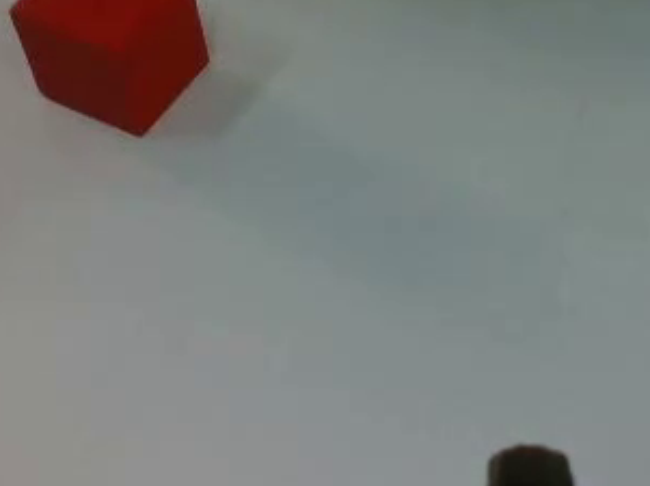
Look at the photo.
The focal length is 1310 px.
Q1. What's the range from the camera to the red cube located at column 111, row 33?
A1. About 49.1 cm from the camera.

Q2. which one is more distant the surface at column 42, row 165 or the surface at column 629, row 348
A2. The more distant is the surface at column 42, row 165.

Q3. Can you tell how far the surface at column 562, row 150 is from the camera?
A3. Maybe 50.9 cm.

